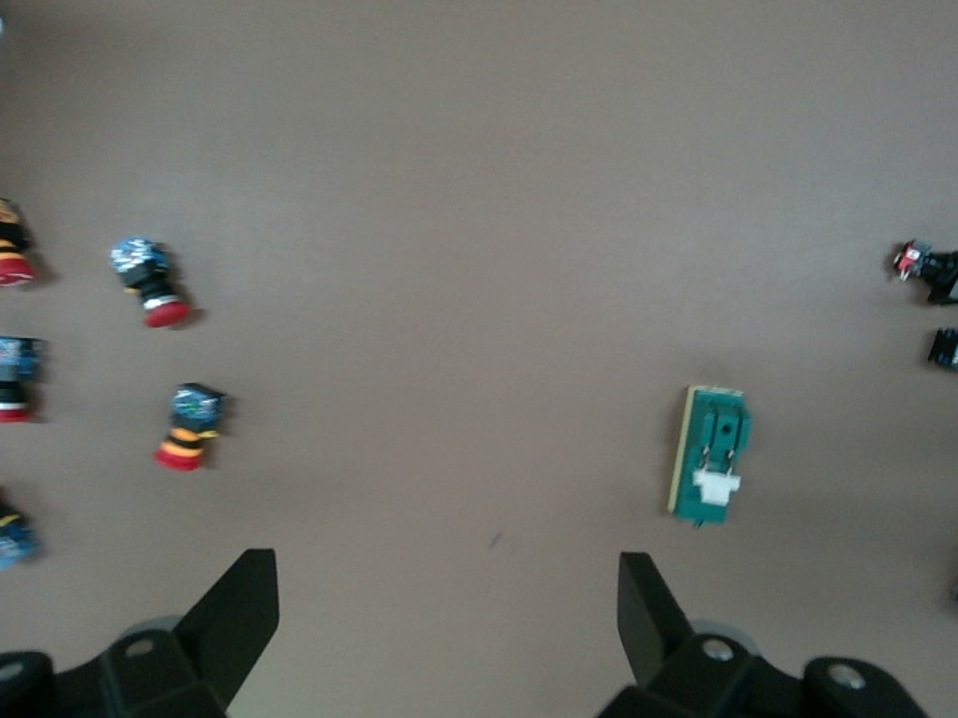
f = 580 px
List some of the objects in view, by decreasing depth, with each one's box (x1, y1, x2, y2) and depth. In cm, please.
- small bottle with red cap: [0, 337, 42, 423]; 52.4 cm
- small bottle with red cap: [154, 383, 226, 471]; 51.8 cm
- small bottle with red cap: [0, 197, 34, 286]; 51.3 cm
- small bottle with red cap: [111, 236, 190, 328]; 51.1 cm

